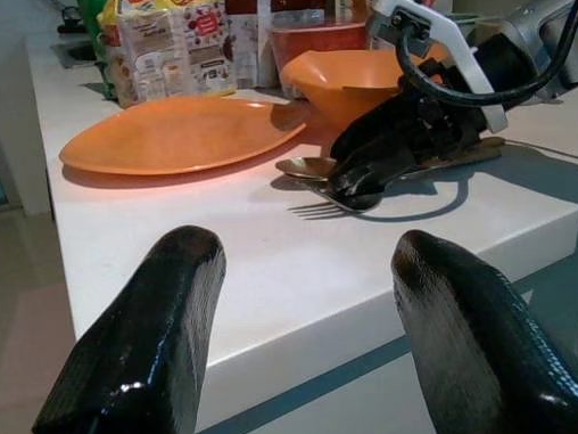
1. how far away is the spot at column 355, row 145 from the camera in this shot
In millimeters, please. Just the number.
346
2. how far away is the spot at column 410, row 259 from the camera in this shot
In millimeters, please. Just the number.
98
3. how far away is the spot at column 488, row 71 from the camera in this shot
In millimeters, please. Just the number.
291
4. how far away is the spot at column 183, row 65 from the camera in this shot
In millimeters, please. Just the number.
567
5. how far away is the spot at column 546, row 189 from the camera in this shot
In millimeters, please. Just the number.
327
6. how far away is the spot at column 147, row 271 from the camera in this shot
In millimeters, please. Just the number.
78
